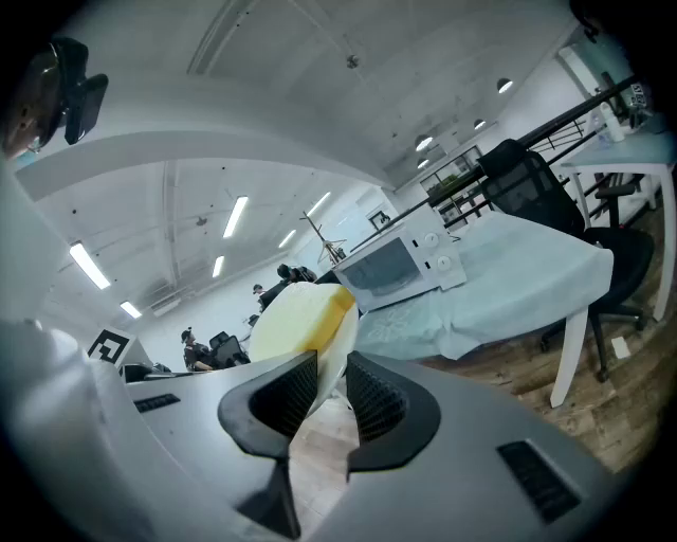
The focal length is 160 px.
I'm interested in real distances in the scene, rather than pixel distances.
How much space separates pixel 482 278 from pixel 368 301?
1.313 ft

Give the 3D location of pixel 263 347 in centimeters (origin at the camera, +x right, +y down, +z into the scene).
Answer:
(-7.0, 7.4, 13.6)

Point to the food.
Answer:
[293, 314]

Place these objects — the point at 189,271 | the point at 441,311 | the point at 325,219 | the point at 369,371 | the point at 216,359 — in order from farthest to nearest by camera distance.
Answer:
the point at 325,219 > the point at 189,271 > the point at 216,359 > the point at 441,311 > the point at 369,371

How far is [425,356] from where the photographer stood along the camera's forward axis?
1.251 ft

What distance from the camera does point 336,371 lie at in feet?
0.338

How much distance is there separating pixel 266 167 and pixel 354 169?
1.850 meters

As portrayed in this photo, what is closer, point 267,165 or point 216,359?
point 216,359

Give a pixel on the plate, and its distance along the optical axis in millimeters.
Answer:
[336, 342], 116 millimeters

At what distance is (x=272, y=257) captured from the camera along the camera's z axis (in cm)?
550.1

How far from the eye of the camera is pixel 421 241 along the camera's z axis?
40.8cm

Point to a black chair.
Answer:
(534,196)

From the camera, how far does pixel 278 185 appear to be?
138.00 inches

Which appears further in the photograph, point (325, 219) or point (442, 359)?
point (325, 219)

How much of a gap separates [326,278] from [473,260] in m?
0.528

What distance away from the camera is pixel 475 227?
0.646m

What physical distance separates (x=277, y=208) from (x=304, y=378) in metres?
4.808

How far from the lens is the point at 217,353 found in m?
2.006

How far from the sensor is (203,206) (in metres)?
2.533

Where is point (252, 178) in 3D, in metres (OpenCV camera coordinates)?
(-1.776, -1.929, 2.836)
